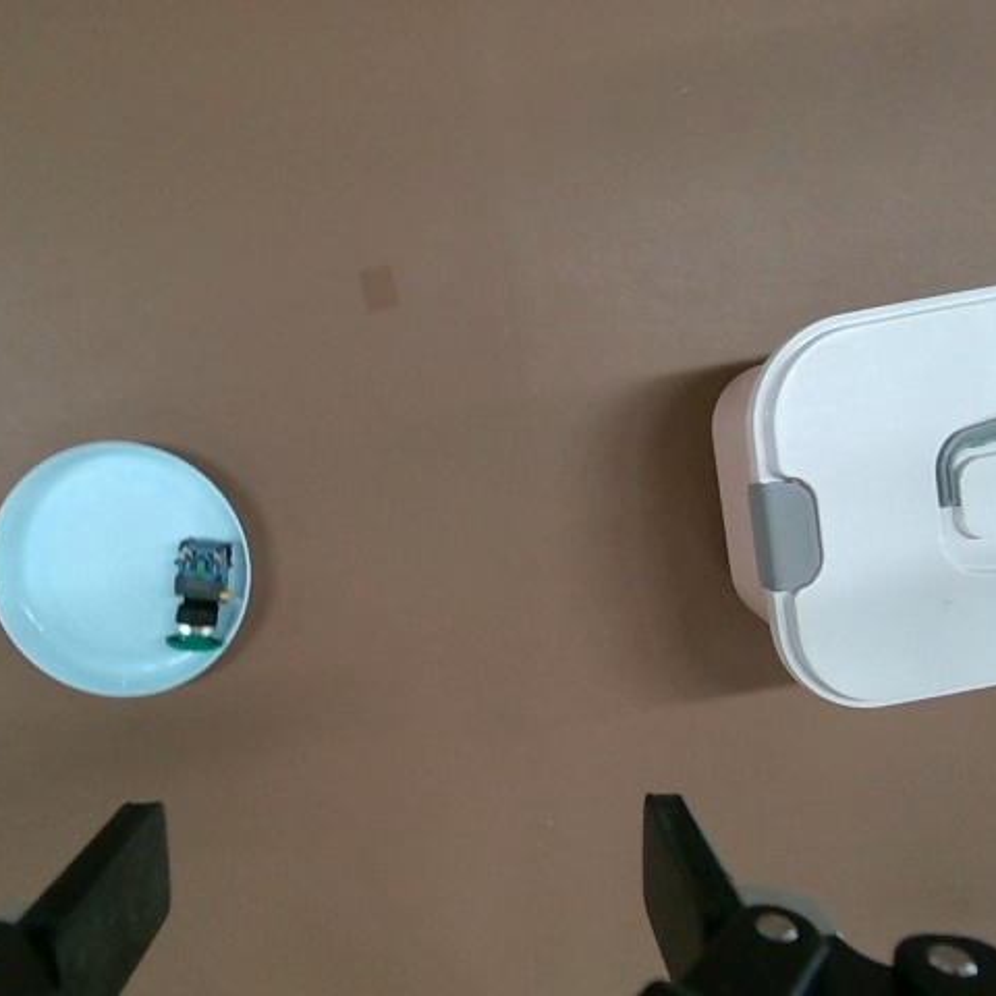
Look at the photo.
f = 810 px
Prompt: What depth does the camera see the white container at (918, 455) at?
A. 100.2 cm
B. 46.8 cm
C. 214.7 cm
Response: B

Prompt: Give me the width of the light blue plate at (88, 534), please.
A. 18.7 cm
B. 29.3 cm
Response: A

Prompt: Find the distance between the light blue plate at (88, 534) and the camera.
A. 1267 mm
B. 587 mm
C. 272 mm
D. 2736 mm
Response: B

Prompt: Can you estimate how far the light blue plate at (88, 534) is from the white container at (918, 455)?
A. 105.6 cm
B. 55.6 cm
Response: B

